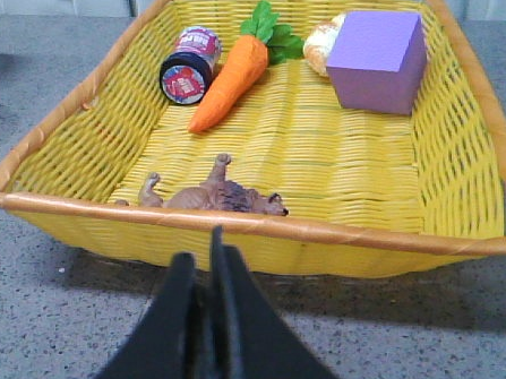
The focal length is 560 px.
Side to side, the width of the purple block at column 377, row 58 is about 8.5 cm.
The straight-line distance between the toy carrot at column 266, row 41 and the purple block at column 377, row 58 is 13.6 cm.
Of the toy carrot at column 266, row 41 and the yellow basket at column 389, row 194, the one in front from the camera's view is the yellow basket.
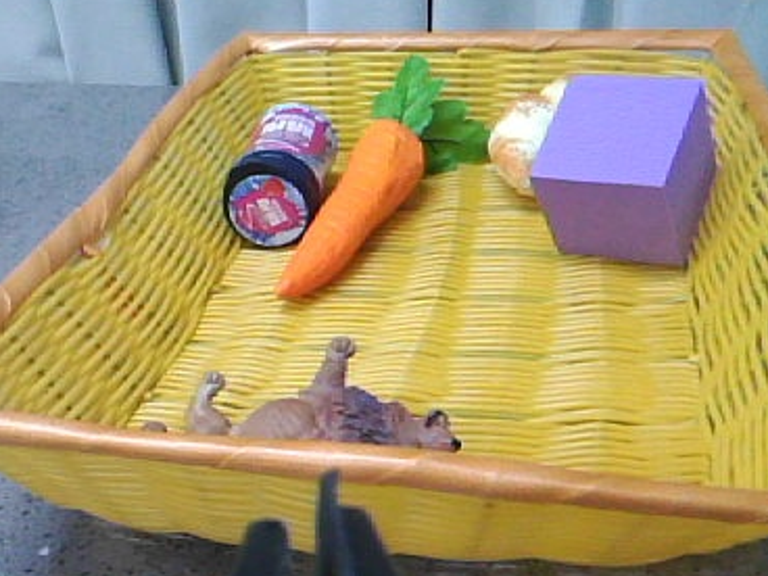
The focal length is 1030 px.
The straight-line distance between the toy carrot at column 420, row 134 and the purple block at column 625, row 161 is 14.9 cm.
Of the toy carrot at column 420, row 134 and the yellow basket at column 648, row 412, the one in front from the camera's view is the yellow basket.
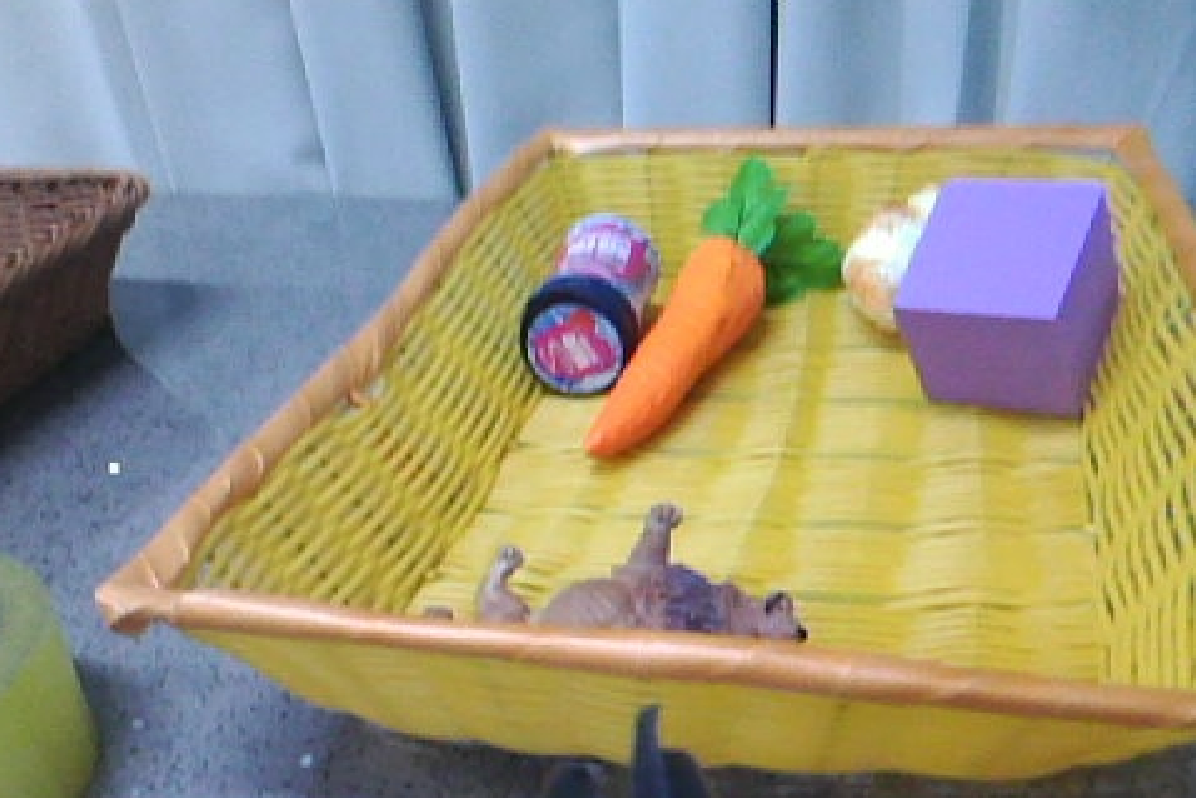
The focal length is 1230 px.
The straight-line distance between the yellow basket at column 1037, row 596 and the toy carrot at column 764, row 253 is 23.7 cm.
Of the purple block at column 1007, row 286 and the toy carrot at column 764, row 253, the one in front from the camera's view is the purple block.
